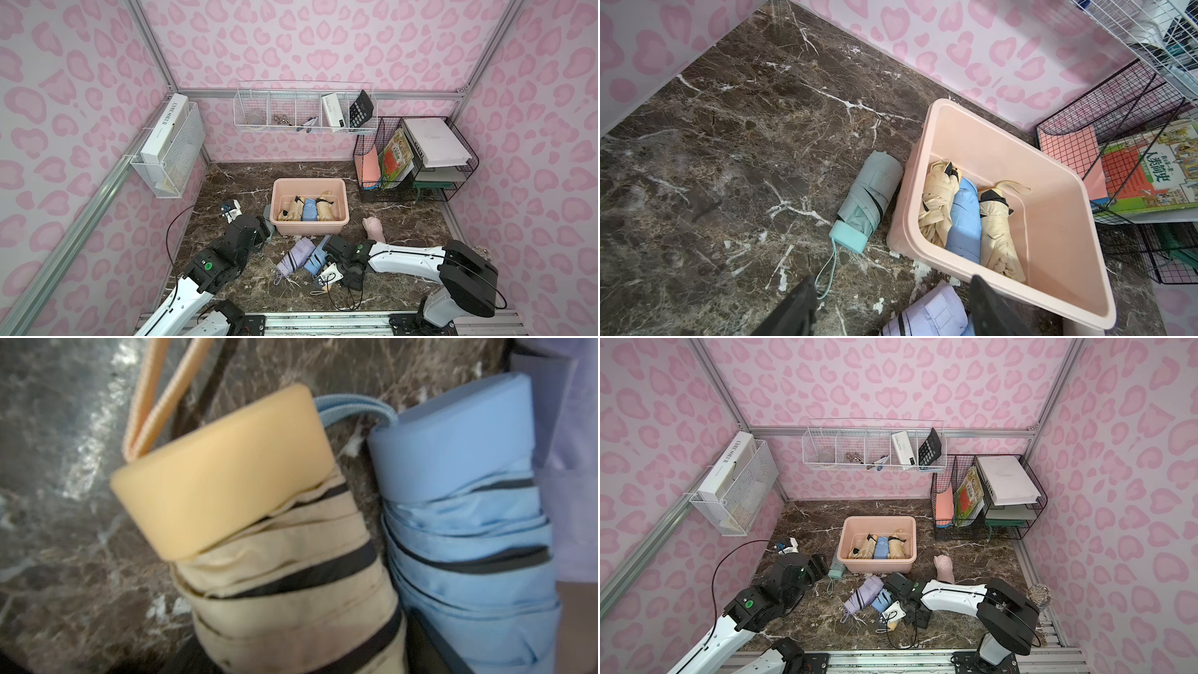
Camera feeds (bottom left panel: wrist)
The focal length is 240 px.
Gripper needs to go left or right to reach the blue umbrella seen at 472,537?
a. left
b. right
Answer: b. right
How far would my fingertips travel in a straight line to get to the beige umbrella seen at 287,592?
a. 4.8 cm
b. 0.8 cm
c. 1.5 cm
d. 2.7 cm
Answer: a. 4.8 cm
